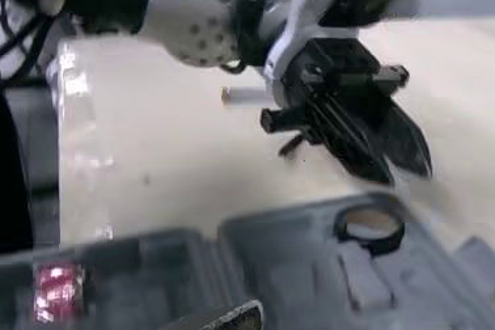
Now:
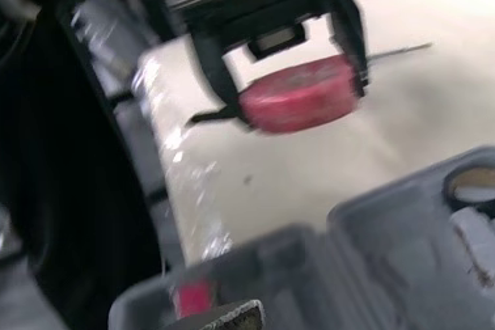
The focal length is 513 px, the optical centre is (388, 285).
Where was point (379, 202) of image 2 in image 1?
[270, 221]
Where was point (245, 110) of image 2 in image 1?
moved
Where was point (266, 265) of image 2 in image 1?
[145, 260]
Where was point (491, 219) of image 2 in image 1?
[373, 255]
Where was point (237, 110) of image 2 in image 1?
moved
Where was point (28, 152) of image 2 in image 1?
out of view
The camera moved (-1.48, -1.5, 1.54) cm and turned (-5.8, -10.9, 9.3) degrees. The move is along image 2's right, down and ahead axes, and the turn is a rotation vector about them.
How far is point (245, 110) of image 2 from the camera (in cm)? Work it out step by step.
In image 1: it moved, so can't triangulate
Depth ≈ 24.8 cm
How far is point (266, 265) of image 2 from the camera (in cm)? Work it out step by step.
In image 1: (145, 260)
Lens distortion: small
Without the rotation = (145, 260) rotated by (5.8, 10.9, -9.3) degrees = (250, 241)
Parallax in y = 241 - 265 = -24 px
Pixels from centre = 241 - 285 = -44 px
Depth = (focal length × move down - pixels from centre × move ahead) / parallax = (513 × (-1.5) - (-44) × 1.54) / (-24) = (-769.5 - (-67.76)) / (-24) = -701.74 / (-24) = 29.2 cm
